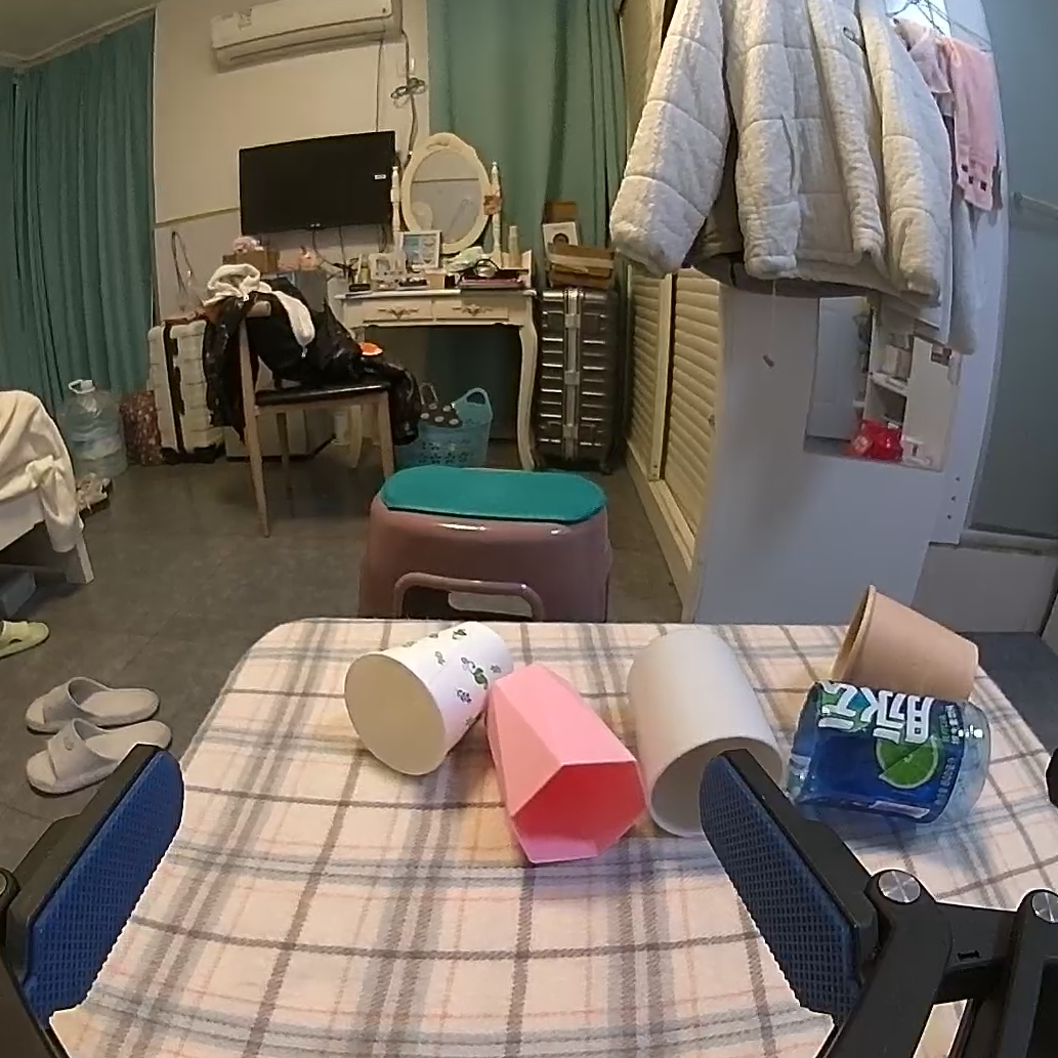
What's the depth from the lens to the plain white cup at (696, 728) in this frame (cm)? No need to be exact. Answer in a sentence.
From the viewpoint of this photo, the plain white cup at (696, 728) is 27 cm away.
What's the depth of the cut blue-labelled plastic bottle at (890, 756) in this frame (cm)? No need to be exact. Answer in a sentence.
From the viewpoint of this photo, the cut blue-labelled plastic bottle at (890, 756) is 25 cm away.
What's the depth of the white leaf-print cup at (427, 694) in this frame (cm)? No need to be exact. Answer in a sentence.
From the viewpoint of this photo, the white leaf-print cup at (427, 694) is 31 cm away.
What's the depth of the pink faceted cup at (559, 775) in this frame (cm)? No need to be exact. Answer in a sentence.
From the viewpoint of this photo, the pink faceted cup at (559, 775) is 26 cm away.
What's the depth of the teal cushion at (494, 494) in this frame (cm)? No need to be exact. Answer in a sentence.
From the viewpoint of this photo, the teal cushion at (494, 494) is 86 cm away.
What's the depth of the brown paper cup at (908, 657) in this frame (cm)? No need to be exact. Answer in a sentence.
From the viewpoint of this photo, the brown paper cup at (908, 657) is 30 cm away.
